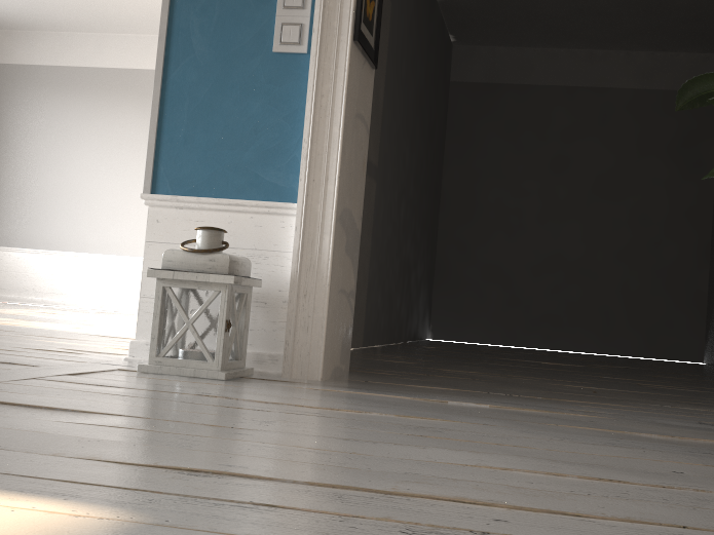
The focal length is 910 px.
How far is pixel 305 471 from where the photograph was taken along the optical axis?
4.54 ft

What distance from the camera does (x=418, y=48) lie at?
7.15 meters

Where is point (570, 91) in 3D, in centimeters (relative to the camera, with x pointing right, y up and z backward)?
(212, 174, -891)

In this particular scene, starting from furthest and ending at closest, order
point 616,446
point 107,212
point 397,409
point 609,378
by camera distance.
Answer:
point 107,212, point 609,378, point 397,409, point 616,446

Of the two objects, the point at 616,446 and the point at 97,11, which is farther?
the point at 97,11

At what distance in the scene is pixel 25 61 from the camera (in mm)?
10184

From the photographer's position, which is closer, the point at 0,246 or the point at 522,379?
the point at 522,379

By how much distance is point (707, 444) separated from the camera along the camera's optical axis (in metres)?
2.18

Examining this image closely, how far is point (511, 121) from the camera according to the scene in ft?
29.6

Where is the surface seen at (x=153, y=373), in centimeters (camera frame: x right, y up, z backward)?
(-63, -33, -285)

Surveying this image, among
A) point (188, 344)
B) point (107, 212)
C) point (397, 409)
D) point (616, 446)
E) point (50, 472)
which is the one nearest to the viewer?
point (50, 472)

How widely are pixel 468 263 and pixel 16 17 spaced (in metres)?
5.41

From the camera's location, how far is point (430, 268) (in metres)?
8.79

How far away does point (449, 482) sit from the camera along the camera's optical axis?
1.38 meters

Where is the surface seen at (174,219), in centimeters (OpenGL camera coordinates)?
(-64, 17, -325)

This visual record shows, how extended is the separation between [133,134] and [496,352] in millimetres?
5007

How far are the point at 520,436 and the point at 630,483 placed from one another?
19.9 inches

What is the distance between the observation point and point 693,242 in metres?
8.57

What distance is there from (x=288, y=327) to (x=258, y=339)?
140 millimetres

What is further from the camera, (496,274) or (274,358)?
(496,274)

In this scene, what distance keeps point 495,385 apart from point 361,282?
7.48ft

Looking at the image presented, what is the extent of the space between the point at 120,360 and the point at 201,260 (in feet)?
1.94

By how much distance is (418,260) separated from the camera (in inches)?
314
